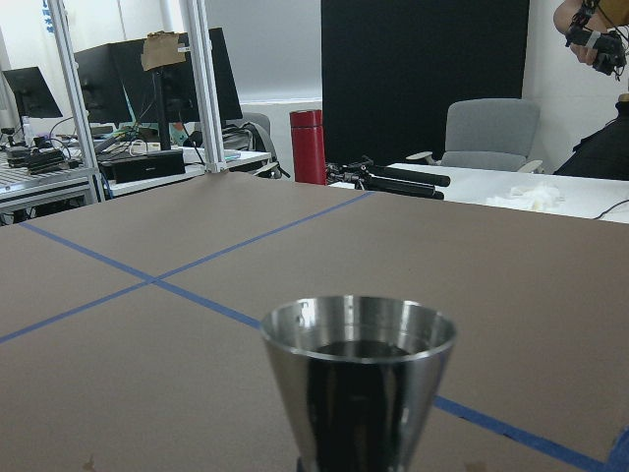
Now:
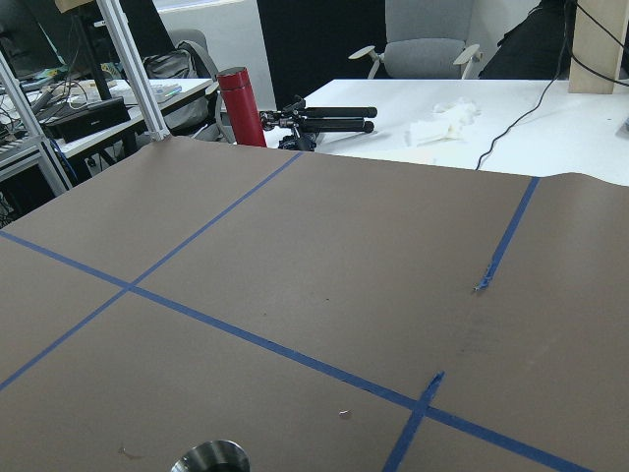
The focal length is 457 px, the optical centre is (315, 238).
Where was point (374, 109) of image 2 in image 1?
[448, 178]
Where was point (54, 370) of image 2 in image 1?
[29, 351]
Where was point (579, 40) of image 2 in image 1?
out of view
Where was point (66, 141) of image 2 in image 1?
[117, 181]
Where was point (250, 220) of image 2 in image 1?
[312, 237]
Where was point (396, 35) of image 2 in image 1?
[455, 146]
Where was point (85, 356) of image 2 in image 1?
[76, 341]
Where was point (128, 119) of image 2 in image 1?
[183, 172]
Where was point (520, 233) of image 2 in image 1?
out of view
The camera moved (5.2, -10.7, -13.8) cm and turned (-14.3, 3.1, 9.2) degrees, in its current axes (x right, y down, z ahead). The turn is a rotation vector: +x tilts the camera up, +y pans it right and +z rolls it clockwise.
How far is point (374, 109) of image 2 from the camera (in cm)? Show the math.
Same point in image 1: (448, 178)
Lens distortion: small
Corrected for the turn = (448, 178) rotated by (14.3, -3.1, -9.2) degrees = (409, 37)
Disparity in y = 37 - 109 = -72 px
Pixels from centre = 37 - 238 = -201 px
Depth = (focal length · move down - pixels from centre · move ahead) / disparity = (457 · (-10.7) - (-201) · (-13.8)) / (-72) = (-4889.9 - 2773.8) / (-72) = -7663.7 / (-72) = 106.4 cm
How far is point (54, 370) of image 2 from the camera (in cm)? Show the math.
Same point in image 1: (29, 351)
Lens distortion: small
Corrected for the turn = (29, 351) rotated by (14.3, -3.1, -9.2) degrees = (19, 282)
Disparity in y = 282 - 370 = -88 px
Pixels from centre = 282 - 238 = 44 px
Depth = (focal length · move down - pixels from centre · move ahead) / disparity = (457 · (-10.7) - 44 · (-13.8)) / (-88) = (-4889.9 - (-607.2)) / (-88) = -4282.7 / (-88) = 48.7 cm
